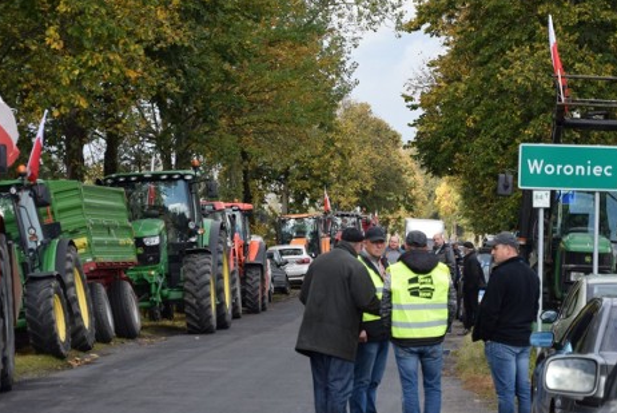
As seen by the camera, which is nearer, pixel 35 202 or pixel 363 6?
pixel 35 202

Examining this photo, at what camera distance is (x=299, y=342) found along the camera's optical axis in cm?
1368

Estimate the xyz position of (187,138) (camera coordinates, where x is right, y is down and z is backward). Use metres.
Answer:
(-3.26, -1.84, -43.23)

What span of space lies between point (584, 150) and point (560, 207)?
28.0ft

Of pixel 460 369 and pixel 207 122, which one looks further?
pixel 207 122

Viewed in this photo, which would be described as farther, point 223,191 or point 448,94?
point 223,191

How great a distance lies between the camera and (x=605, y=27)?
4816 cm

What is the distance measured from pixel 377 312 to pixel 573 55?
3370 cm

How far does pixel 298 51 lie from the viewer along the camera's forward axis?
49.0 meters

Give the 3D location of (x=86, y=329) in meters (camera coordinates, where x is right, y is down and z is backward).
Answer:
(-3.25, 1.79, -23.45)

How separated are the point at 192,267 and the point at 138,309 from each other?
4.20 feet

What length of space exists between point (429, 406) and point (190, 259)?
1631 centimetres

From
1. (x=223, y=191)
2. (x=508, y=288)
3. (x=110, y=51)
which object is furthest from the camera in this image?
(x=223, y=191)

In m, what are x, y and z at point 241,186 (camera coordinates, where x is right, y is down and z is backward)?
(-2.60, -0.77, -61.91)

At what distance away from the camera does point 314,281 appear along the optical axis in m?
13.9

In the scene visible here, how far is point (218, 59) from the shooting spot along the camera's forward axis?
40435mm

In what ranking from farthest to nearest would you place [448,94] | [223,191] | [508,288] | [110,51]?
[223,191] > [448,94] > [110,51] > [508,288]

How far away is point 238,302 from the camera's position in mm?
35083

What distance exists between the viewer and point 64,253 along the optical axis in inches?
880

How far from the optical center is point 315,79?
169ft

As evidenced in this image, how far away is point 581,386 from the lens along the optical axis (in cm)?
582

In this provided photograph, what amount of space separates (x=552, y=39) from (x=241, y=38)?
1628 centimetres

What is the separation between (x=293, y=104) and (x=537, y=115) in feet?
24.6
